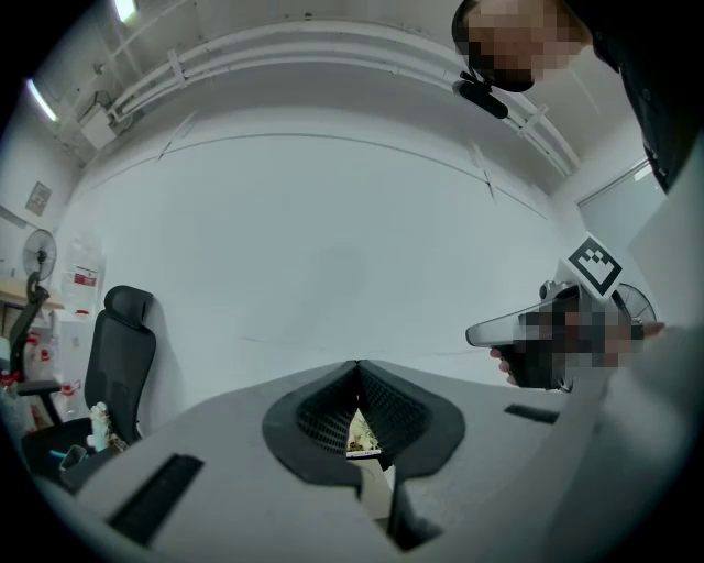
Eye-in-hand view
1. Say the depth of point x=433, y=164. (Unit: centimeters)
about 87.7 centimeters
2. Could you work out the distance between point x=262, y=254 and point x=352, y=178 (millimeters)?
about 558 millimeters
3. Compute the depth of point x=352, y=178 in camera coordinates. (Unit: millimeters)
about 753 millimeters
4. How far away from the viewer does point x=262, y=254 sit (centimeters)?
about 61.2 centimeters
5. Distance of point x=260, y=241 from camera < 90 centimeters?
yes
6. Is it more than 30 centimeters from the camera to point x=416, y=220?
yes
